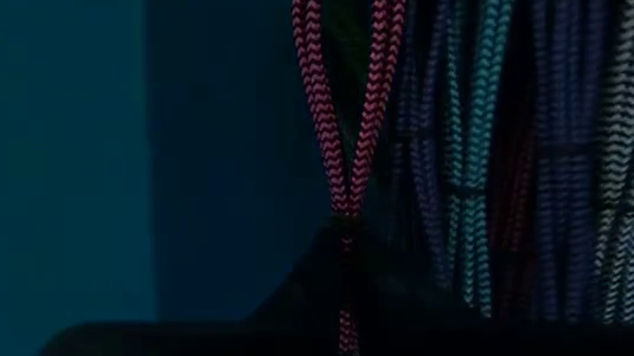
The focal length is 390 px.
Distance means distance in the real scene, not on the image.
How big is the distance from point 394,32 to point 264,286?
102 millimetres

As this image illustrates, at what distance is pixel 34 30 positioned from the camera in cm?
12.5

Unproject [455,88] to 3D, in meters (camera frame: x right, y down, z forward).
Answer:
(0.041, -0.027, 0.115)

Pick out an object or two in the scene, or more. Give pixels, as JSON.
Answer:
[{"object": "magenta cable", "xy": [370, 102]}]

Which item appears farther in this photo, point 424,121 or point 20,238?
point 20,238

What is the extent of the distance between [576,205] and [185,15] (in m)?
0.134

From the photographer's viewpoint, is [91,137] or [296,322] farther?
[91,137]

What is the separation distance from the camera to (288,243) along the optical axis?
14.5cm

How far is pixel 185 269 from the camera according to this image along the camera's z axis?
14.7 cm

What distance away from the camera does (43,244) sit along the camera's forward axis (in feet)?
0.469

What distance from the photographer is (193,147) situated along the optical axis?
0.135m

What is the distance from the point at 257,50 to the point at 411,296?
9.4cm

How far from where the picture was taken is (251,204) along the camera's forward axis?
141 millimetres

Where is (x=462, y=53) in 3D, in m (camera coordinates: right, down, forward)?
(0.042, -0.036, 0.112)

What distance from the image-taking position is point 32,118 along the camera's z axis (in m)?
0.132

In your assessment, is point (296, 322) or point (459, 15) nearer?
point (296, 322)

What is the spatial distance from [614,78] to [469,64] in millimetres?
38

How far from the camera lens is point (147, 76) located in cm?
12.8
